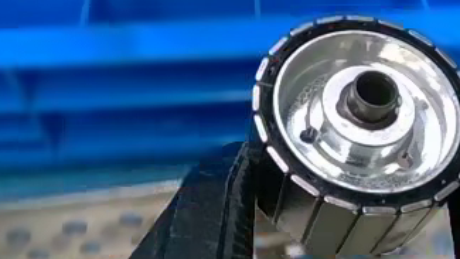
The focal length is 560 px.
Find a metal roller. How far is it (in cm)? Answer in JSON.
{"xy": [367, 132], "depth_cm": 7.9}
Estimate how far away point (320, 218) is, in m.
0.079
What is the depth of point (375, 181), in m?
0.077
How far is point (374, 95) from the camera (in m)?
0.084
